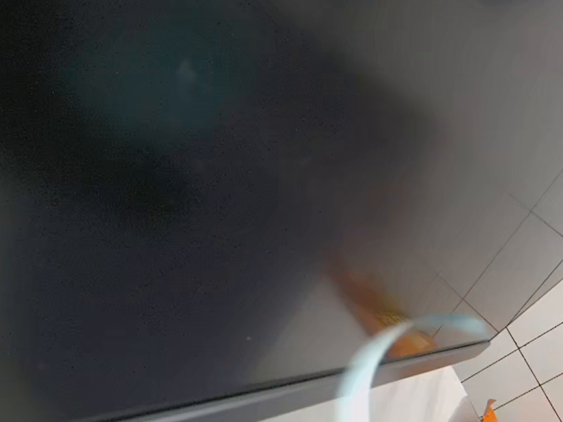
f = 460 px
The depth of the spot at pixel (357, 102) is 7 centimeters.
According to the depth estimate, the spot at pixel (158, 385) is 10 centimeters from the camera.
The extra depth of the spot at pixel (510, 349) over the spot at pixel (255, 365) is 53 centimeters.
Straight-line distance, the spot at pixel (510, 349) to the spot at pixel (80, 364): 70 centimeters.
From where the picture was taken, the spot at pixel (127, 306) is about 8 centimeters away.
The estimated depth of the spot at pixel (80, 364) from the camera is 8 centimeters.
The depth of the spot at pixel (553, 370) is 60 centimeters.
